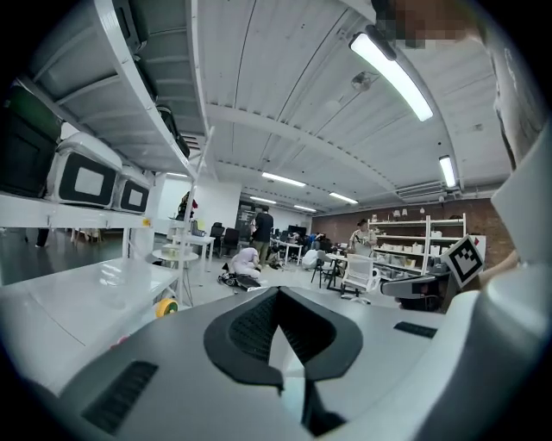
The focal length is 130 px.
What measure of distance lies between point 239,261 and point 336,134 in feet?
9.729

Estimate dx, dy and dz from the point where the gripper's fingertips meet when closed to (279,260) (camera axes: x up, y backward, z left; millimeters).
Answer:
(-1297, -4154, -100)

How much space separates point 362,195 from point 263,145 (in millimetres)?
3781

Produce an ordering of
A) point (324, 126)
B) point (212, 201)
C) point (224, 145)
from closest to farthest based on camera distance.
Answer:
point (324, 126)
point (224, 145)
point (212, 201)

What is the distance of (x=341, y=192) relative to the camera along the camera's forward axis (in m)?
4.399

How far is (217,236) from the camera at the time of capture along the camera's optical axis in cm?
397.1

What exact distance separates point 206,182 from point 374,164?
5268 millimetres

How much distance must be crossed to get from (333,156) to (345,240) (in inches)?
135.09

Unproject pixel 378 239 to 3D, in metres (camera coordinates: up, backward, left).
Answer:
(-0.632, -3.770, -3.469)

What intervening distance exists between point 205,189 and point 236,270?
3.544 meters

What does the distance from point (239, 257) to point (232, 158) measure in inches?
107.53

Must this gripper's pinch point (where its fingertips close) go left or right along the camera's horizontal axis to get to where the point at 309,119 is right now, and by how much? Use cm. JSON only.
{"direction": "right", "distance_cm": 52.5}

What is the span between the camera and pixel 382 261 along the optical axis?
327.7 centimetres

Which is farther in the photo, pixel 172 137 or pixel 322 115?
pixel 322 115

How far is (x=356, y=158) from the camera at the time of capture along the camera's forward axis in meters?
2.455

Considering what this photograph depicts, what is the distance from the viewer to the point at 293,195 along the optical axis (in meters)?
5.255

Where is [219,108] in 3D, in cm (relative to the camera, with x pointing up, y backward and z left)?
(184.4, -162.7, 93.3)

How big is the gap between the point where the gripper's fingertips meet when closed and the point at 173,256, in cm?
144.8

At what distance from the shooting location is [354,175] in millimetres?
3110

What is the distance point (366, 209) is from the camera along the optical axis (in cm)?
424.6

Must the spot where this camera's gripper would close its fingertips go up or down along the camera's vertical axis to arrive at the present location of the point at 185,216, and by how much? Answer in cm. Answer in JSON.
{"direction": "up", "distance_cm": 8.8}

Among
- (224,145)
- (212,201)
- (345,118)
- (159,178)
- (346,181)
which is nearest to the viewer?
(159,178)

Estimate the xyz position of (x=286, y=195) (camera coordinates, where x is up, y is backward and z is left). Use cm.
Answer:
(107.5, -538.4, -42.4)

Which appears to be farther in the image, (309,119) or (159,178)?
(309,119)

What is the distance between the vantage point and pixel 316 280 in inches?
124.74

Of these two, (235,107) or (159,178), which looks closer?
(159,178)

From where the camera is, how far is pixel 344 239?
183.20 inches
